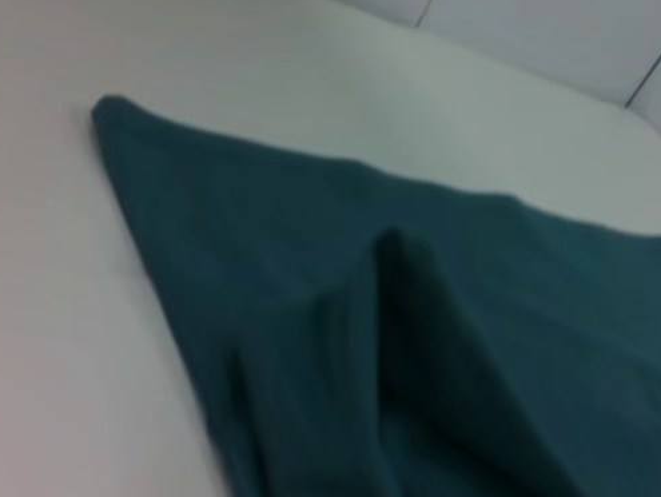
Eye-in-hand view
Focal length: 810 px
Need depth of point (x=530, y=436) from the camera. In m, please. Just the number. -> 0.328
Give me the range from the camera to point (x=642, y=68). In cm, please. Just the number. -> 112.1
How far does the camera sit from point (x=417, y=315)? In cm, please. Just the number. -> 32.6
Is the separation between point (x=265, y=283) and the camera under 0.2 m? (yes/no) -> No.
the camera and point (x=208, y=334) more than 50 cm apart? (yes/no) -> No.
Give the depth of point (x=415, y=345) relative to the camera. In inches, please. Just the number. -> 13.0
